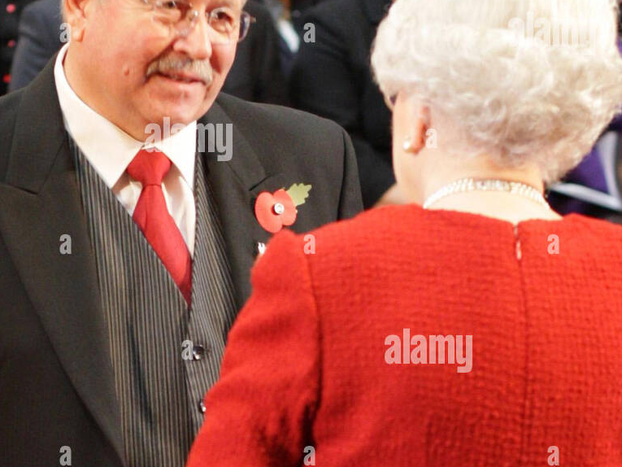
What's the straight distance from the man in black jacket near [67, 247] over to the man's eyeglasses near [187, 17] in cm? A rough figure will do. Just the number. 25
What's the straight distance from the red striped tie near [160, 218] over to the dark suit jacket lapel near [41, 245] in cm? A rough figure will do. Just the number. 13
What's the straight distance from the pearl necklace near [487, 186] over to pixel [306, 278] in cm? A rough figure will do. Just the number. 17
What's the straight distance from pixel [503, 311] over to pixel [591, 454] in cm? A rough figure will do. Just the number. 14
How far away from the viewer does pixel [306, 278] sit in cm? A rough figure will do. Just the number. 170
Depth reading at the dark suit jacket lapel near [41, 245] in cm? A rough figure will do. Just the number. 203
